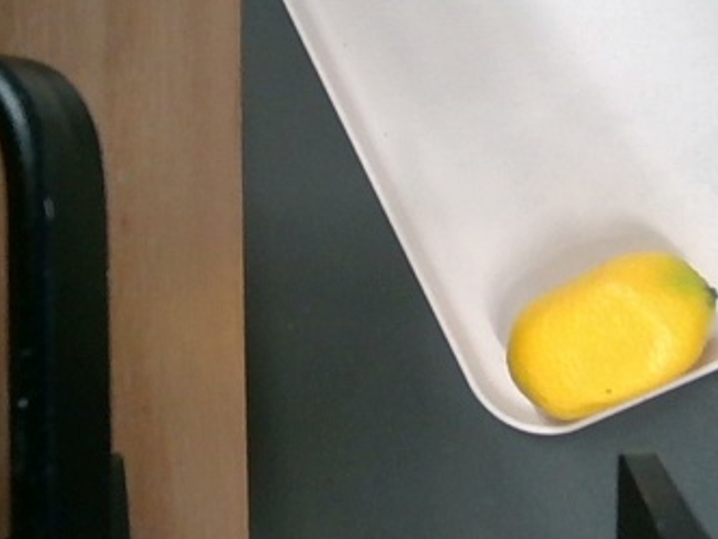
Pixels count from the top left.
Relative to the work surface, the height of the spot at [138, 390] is 8.3 inches.
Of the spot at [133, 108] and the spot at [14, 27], the spot at [14, 27] is higher.
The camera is 14.1 inches above the work surface.
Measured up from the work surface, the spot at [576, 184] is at 0.0 inches.
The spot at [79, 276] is 10.5 inches above the work surface.
